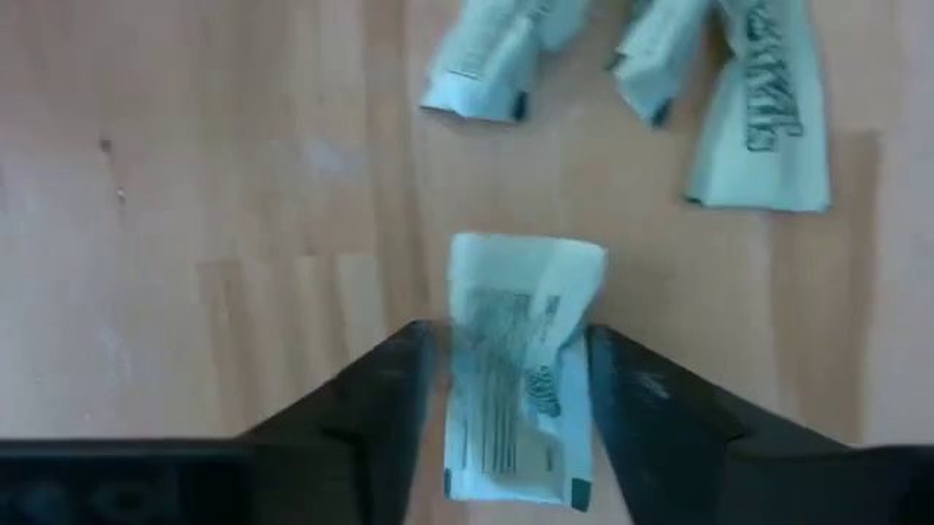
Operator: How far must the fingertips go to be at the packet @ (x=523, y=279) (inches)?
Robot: ~0.8 inches
